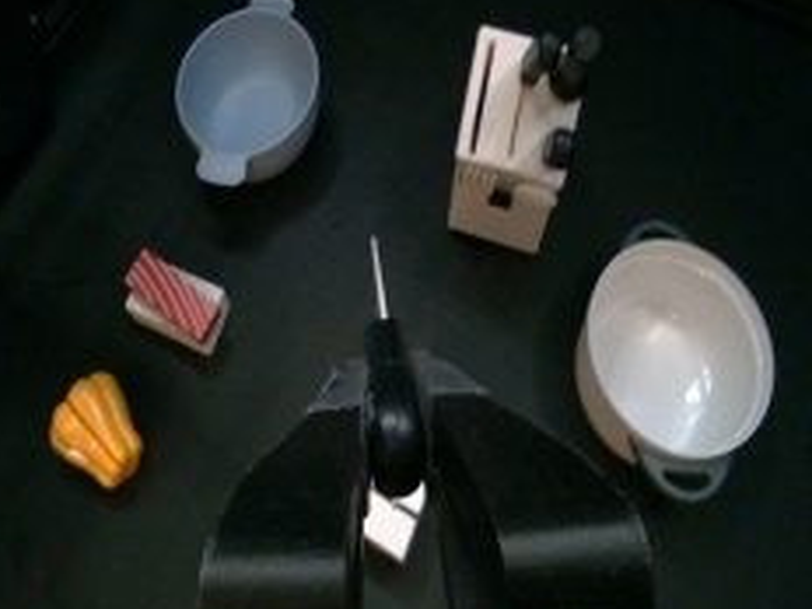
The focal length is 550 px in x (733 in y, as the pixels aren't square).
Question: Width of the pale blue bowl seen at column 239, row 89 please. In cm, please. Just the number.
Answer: 12.8

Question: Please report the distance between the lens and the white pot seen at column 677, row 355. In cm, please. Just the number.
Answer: 41.5

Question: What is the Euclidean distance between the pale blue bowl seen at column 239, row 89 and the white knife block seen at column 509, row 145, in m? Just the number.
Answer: 0.271

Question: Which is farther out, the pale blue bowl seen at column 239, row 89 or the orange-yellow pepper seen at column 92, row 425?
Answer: pale blue bowl

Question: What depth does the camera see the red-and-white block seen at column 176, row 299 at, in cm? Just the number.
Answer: 44.3

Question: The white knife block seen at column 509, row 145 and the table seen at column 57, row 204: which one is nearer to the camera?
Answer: white knife block

